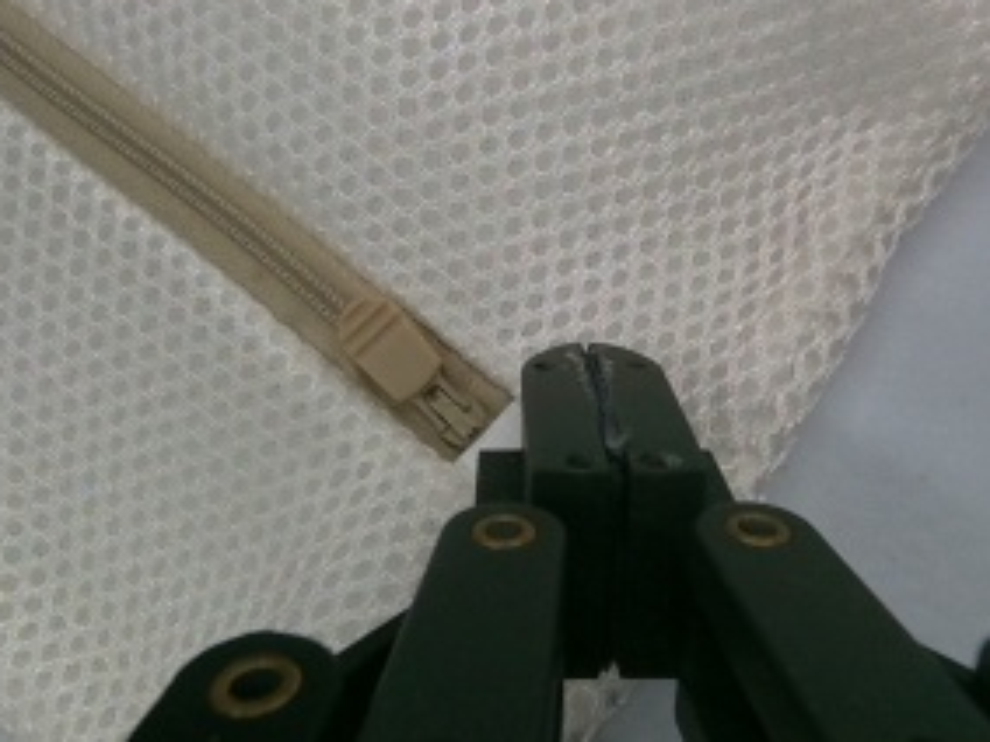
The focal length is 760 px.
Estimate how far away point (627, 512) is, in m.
0.074
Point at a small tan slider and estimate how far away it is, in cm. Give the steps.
Position in the image: (400, 351)
Endpoints: (348, 308), (425, 385)
Size in pixels = sqrt((425 - 348)^2 + (385 - 308)^2) = 109 px
True size: about 1.5 cm
Distance from the camera = focal length * true size / size in pixels = 760 * 1.5 / 109 = 10.5 cm
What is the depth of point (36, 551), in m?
0.101
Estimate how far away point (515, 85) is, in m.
0.106
